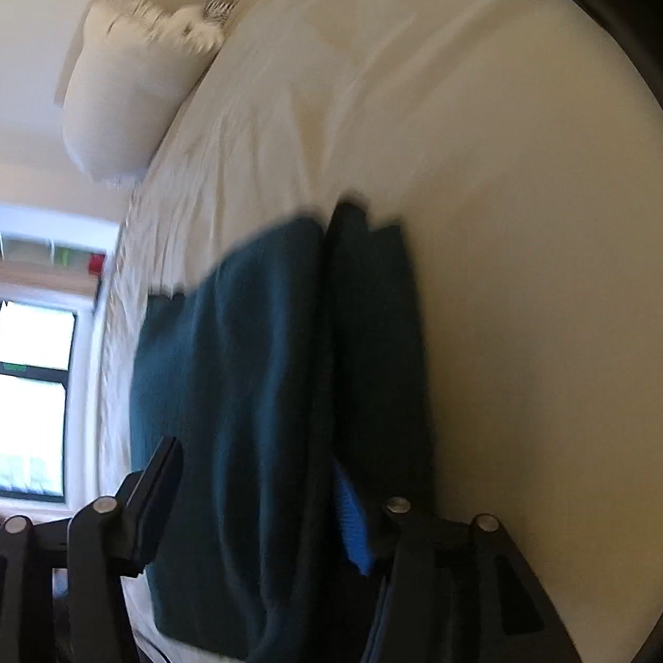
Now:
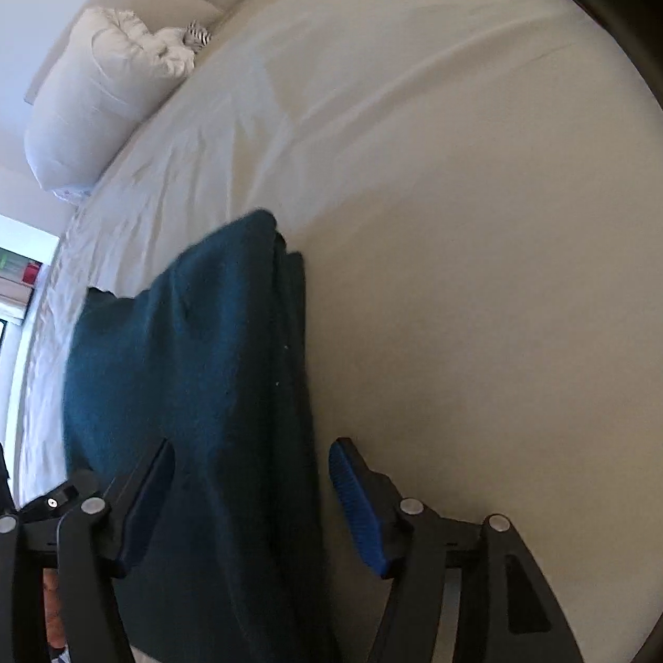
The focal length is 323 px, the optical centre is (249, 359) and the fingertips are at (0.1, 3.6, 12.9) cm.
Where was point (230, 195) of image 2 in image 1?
[301, 158]
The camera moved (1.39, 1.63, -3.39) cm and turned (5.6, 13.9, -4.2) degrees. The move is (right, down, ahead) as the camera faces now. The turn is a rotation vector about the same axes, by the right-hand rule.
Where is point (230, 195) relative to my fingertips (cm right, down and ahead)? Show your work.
Match in image 1: (301, 158)
Lens distortion: too large to triangulate
Estimated depth ≈ 25.8 cm
Right of the camera ≈ -1.7 cm
Down from the camera ≈ -14.5 cm
From the fingertips = (right, down, depth) - fingertips = (-1.7, -14.5, 25.8) - (0.1, 3.6, 12.9) = (-1.8, -18.1, 12.9) cm
If I closed now, would that point be between the fingertips? no
